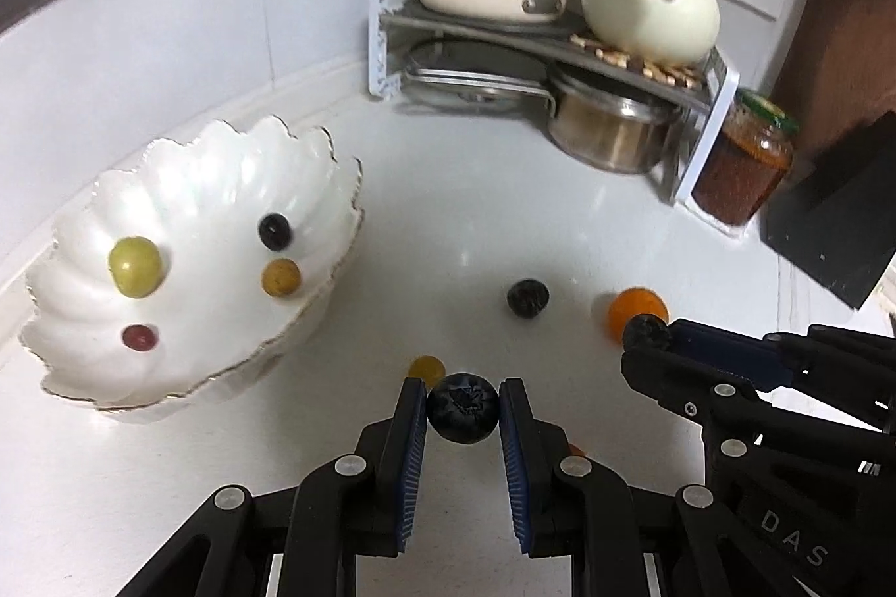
Where should a robot be, left or right of the orange @ (632, 301), to pull it away from the side edge of the picture it's nearest?
[A] right
[B] left
[B]

Which direction would be a mistaken instruction for sliding from the orange @ (632, 301) over to the dark berry @ (465, 403) in this image, right or left?
[A] left
[B] right
[B]

